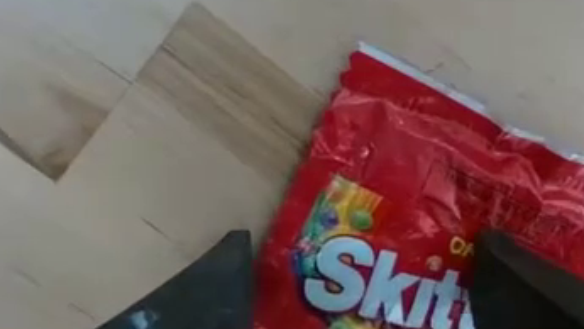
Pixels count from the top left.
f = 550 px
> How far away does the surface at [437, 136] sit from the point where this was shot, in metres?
0.102 m.
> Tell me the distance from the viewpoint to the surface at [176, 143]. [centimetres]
10.3 cm.
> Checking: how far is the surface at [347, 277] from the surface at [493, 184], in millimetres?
33 mm.
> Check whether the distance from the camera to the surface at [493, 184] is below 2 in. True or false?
False.
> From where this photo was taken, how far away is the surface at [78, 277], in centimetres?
10.6 cm.
